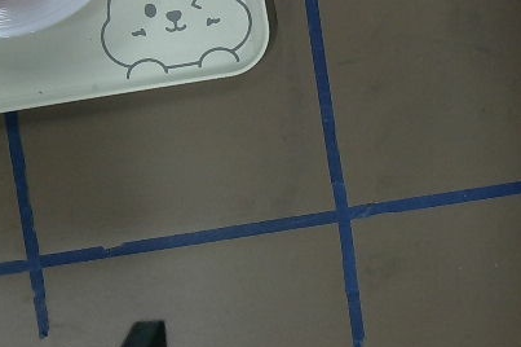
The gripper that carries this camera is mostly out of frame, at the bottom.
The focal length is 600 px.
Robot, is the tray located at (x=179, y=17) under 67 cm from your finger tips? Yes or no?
Yes

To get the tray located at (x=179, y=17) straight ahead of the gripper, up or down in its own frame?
Up

